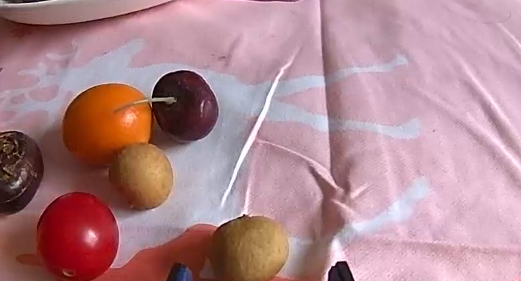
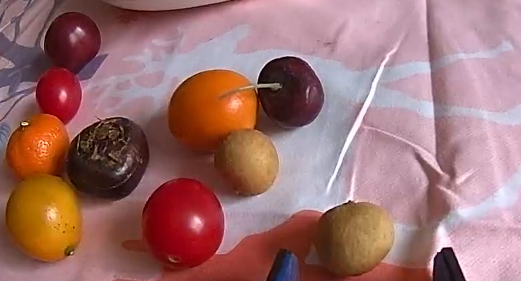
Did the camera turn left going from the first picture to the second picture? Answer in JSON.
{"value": "yes"}

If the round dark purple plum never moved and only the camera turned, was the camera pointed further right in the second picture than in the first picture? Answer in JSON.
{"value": "no"}

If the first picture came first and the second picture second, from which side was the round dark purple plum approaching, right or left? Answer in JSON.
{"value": "left"}

